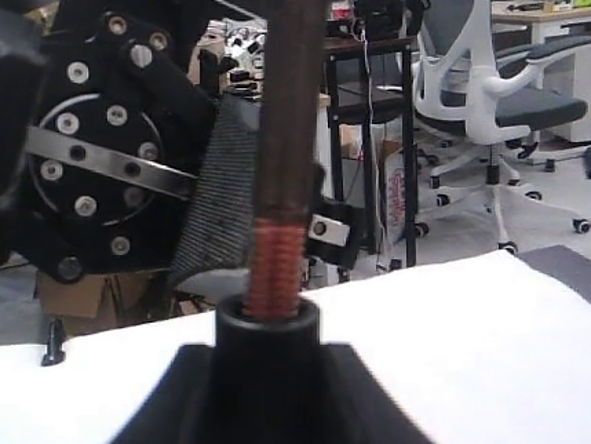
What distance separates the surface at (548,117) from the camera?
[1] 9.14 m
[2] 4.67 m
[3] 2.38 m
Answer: [3]
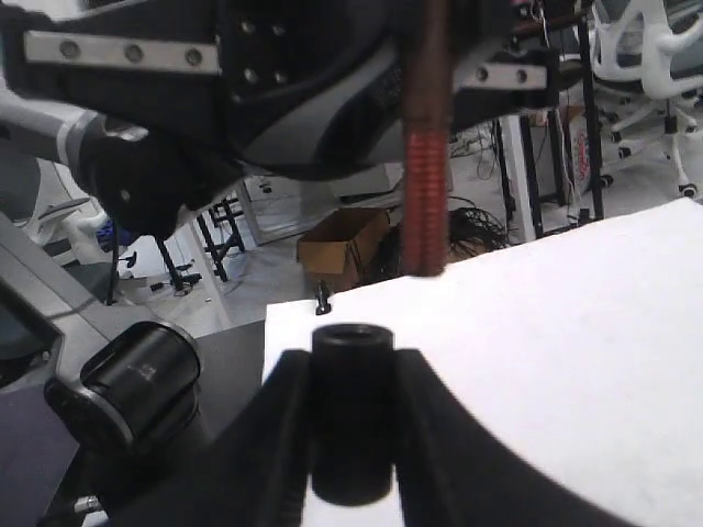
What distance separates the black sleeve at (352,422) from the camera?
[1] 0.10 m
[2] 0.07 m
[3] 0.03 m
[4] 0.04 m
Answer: [1]
